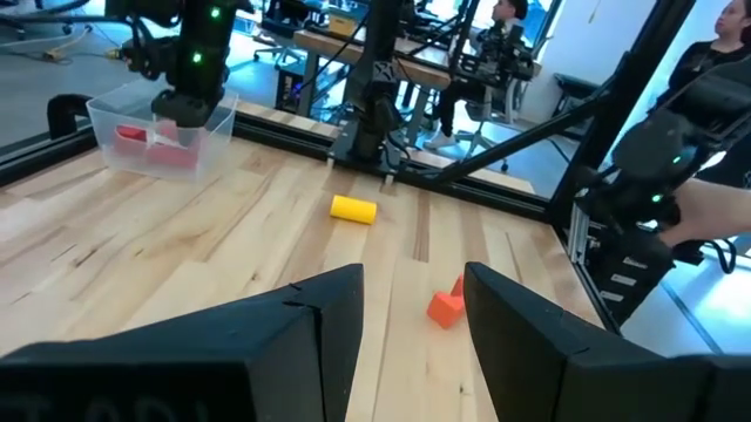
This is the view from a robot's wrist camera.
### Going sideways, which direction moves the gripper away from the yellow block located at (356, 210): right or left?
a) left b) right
b

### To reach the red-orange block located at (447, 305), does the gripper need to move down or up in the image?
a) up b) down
b

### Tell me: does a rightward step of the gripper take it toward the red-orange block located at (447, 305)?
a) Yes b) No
a

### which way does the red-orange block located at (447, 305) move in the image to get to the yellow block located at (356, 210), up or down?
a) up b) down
a

